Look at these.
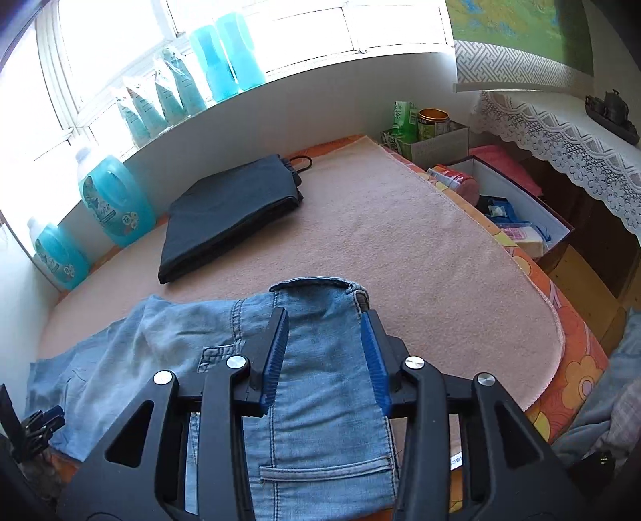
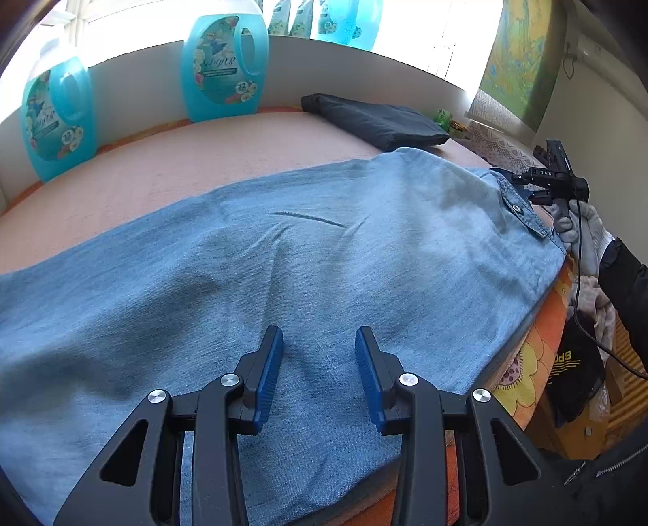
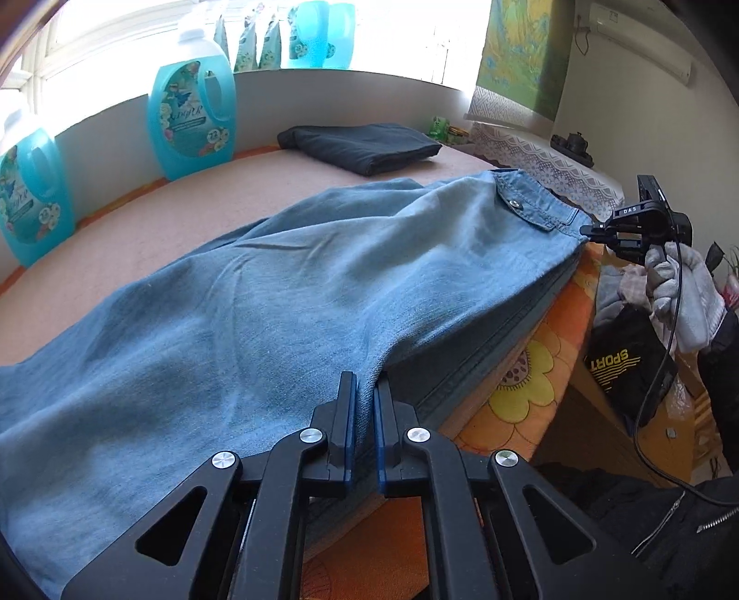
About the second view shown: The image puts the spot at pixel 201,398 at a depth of 6 cm.
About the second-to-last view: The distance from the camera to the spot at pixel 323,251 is 16 cm.
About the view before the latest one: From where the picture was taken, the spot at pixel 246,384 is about 7 cm away.
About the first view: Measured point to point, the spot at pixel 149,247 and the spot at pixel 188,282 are 21 cm apart.
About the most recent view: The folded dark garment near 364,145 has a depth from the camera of 42 cm.
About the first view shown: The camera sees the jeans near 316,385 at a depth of 18 cm.
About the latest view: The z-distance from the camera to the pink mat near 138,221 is 27 cm.
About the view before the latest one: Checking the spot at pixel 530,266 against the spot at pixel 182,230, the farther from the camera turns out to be the spot at pixel 530,266.
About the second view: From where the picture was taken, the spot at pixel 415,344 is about 13 cm away.
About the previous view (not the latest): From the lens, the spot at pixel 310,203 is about 20 cm away.
